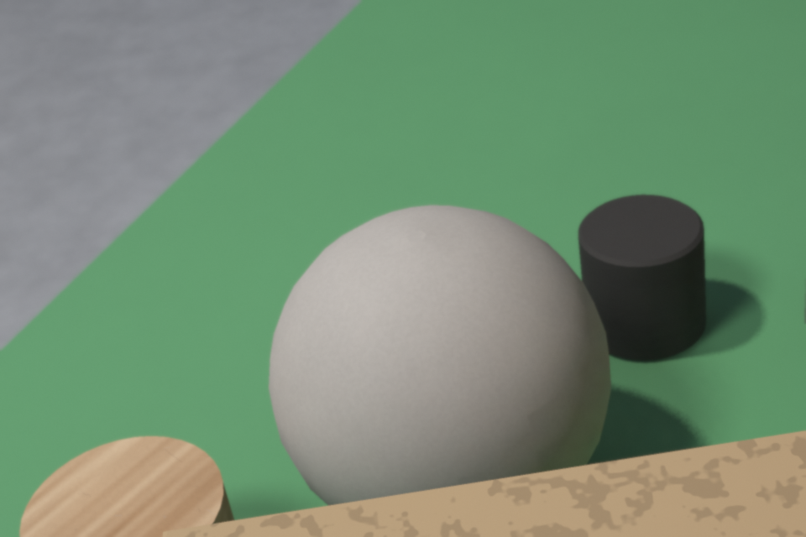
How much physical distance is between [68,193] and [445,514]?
5.964 feet

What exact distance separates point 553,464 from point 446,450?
0.88 inches

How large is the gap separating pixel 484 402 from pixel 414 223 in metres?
0.038

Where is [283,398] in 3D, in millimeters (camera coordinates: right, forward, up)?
(-22, 264, -24)

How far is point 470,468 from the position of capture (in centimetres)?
24.9

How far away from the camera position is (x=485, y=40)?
0.465 meters

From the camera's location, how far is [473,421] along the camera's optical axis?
0.247m

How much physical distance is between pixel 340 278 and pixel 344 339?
0.042 feet

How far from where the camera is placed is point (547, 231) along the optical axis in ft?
1.222

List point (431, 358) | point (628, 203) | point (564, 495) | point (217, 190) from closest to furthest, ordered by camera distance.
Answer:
point (564, 495) → point (431, 358) → point (628, 203) → point (217, 190)

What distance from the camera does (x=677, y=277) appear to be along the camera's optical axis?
1.023ft

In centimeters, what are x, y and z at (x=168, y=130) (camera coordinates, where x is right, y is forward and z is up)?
(-33.7, 203.7, 19.8)

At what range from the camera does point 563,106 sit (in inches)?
16.67

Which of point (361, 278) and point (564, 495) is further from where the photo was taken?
point (361, 278)

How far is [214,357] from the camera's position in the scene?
0.349m

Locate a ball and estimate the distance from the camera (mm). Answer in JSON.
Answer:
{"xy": [437, 358], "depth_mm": 246}

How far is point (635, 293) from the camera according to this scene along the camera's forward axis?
31.3cm

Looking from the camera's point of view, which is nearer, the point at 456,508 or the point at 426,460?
the point at 456,508
